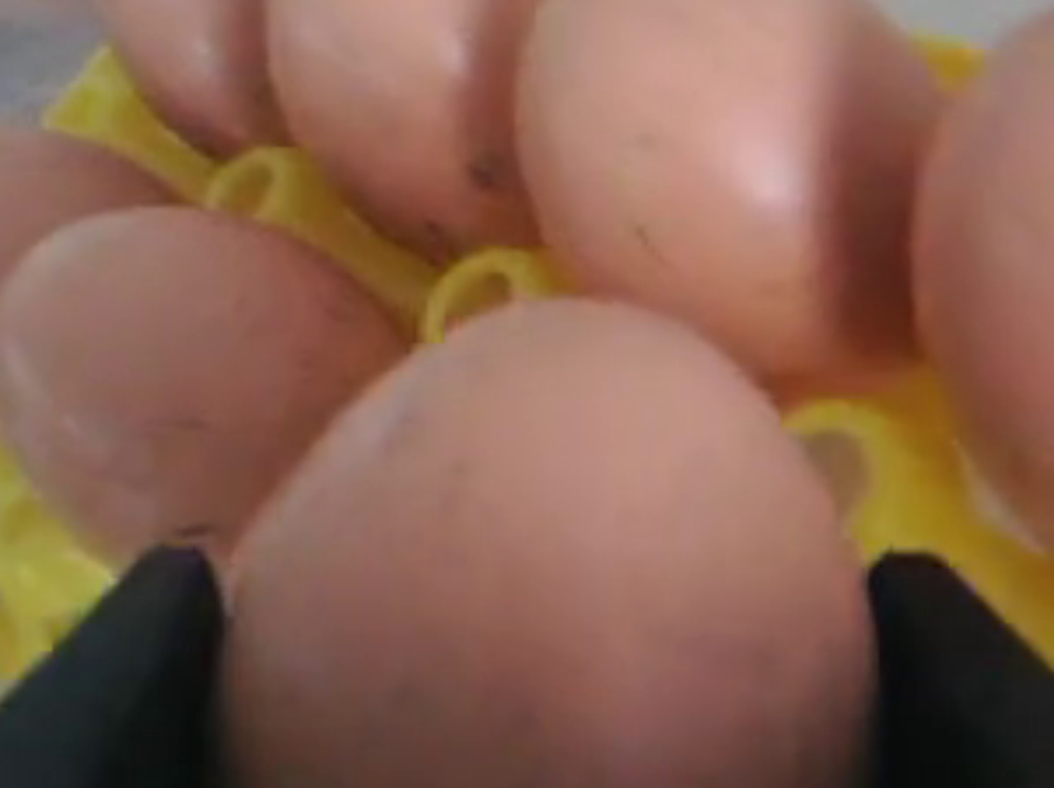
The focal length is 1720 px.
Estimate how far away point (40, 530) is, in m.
0.220
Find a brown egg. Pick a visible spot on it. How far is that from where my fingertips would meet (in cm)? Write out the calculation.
Where the fingertips would meet: at (544, 677), depth ~ 12.0 cm
Brown egg: at (544, 688), depth ~ 8.9 cm
Ahead = object depth - fingertip depth = 8.9 - 12.0 = -3.1 cm
Right of the fingertips ~ 0.0 cm
Down from the fingertips ~ -0.8 cm
Distance = sqrt(ahead**2 + right**2 + down**2) = sqrt((-3.1)**2 + 0.0**2 + (-0.8)**2) = 3.2 cm
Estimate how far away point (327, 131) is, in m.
0.190
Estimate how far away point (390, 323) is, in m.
0.196
